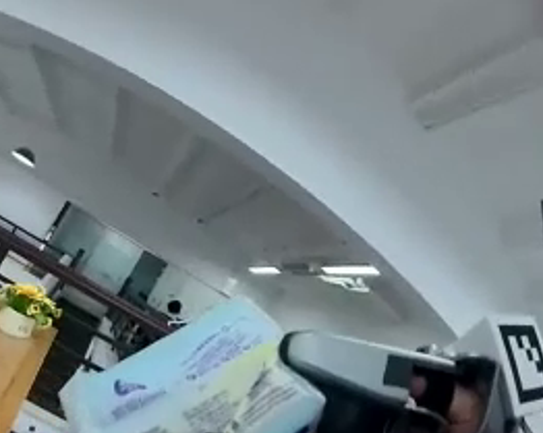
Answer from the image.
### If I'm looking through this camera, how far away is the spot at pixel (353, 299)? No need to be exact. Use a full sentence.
The distance between the lens and the spot at pixel (353, 299) is 19 ft.

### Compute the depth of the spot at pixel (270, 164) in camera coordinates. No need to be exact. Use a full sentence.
The estimated depth of the spot at pixel (270, 164) from the camera is 7 ft.

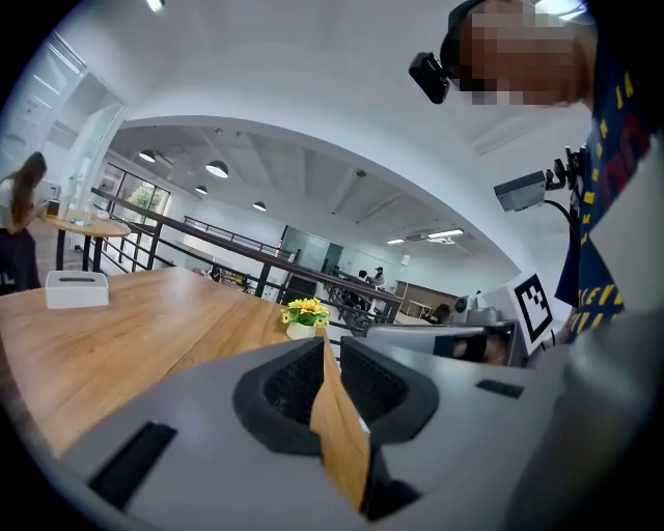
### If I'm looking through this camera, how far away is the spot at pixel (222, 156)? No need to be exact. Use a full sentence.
The distance between the lens and the spot at pixel (222, 156) is 12 ft.

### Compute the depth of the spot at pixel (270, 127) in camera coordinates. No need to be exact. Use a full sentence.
The estimated depth of the spot at pixel (270, 127) from the camera is 4 ft.

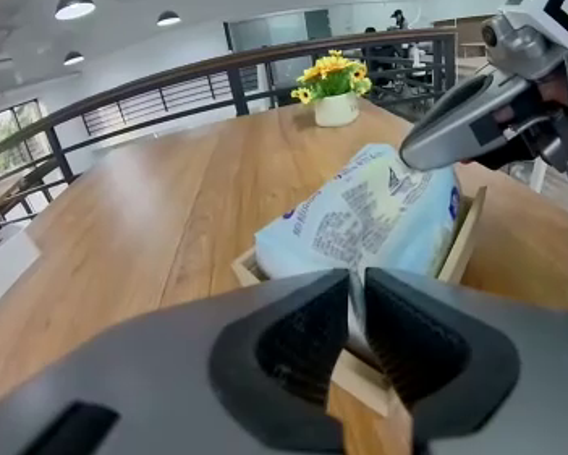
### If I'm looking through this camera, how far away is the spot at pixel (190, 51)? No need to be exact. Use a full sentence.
The distance between the lens and the spot at pixel (190, 51) is 16 ft.

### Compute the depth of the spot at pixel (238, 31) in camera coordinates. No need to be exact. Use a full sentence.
The estimated depth of the spot at pixel (238, 31) from the camera is 15 ft.

